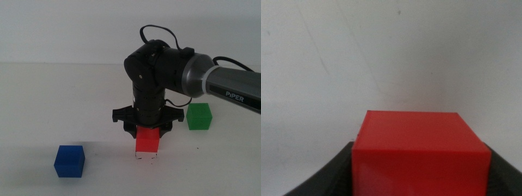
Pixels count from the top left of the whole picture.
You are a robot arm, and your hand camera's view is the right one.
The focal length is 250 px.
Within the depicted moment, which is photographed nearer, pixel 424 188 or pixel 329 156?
pixel 424 188

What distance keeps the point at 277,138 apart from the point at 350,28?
91 millimetres

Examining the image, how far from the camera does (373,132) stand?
0.360 ft

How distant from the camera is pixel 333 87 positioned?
15.9cm

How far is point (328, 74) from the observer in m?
0.16

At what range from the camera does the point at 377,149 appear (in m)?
0.09

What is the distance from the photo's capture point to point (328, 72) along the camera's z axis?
0.515ft

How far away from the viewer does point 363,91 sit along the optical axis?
0.16 metres

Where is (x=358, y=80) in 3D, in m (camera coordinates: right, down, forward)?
(-0.021, -0.011, 0.159)

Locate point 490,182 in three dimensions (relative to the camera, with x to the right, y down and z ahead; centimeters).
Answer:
(3.7, 3.2, 9.3)

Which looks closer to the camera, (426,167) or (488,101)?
(426,167)

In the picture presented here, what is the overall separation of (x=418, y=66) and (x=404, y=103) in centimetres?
2.6

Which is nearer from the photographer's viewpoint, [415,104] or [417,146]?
[417,146]

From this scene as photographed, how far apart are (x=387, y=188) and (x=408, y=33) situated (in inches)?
3.67

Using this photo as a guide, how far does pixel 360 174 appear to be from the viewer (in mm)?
95

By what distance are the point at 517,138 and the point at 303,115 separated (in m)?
0.15

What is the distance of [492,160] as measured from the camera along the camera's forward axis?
0.10m
